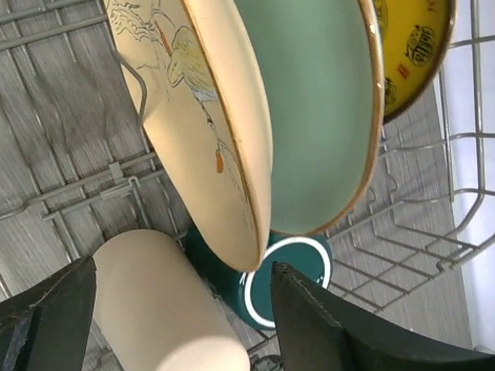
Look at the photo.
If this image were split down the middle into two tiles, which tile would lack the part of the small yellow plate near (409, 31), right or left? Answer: left
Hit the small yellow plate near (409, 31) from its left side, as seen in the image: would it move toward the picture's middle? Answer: no
